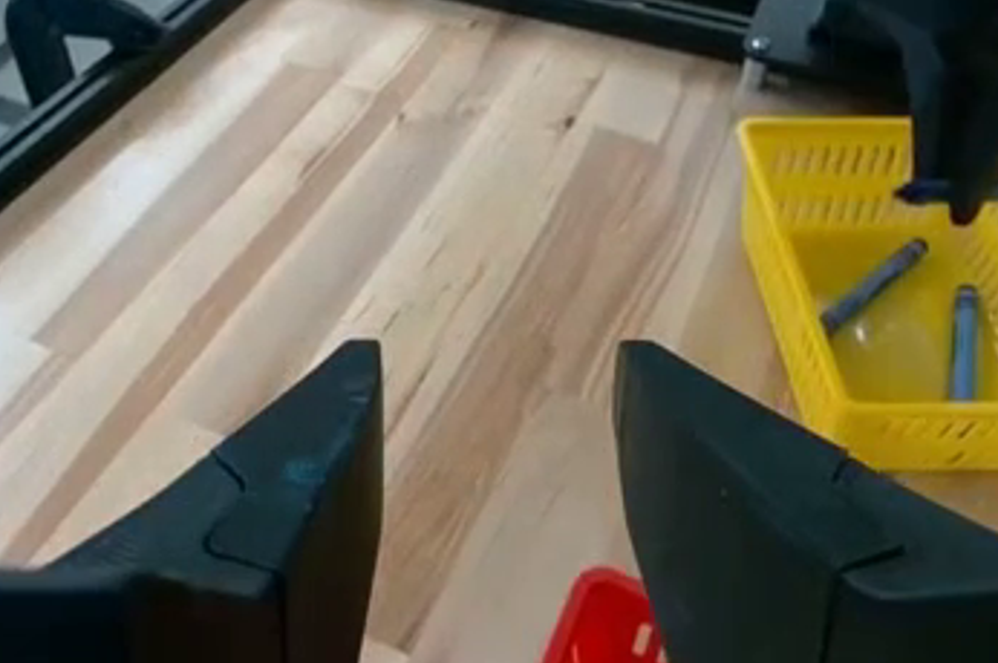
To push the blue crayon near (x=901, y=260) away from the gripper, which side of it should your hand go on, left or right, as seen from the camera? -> left
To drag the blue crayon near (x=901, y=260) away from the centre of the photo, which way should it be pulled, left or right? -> right
